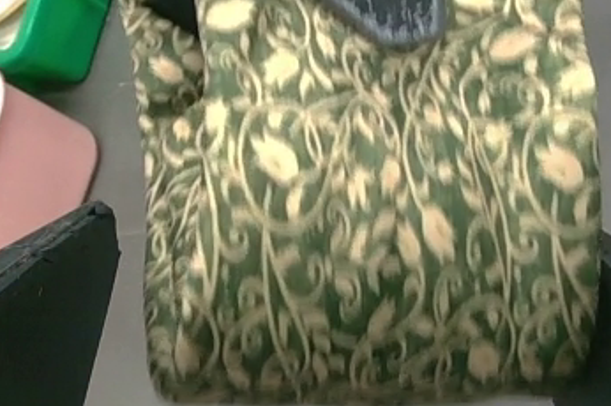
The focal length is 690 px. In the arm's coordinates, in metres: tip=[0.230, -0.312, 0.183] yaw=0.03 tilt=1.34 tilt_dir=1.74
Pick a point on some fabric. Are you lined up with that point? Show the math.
Fabric: at (375, 216)
Where the gripper would land if lowered vertically: (315, 217)
Error right in the picture ≈ 0.035 m
Error up in the picture ≈ -0.017 m
Picture right, in the arm's axes = (cos(yaw), sin(yaw)) = (cos(0.03), sin(0.03)) = (1.000, 0.030)
Picture up, in the arm's axes = (-sin(yaw), cos(yaw)) = (-0.030, 1.000)
Move = error right × picture right + error up × picture up = 0.035 × (1.000, 0.030) + (-0.017) × (-0.030, 1.000) = (0.036, -0.016) m
Target = tip + move = (0.230, -0.312) + (0.036, -0.016) = (0.266, -0.328) m
Length of the move = √(0.036² + (-0.016)²) = 0.039 m
Lined up (within 0.02 m)? 0.039 ≥ 0.02, so no
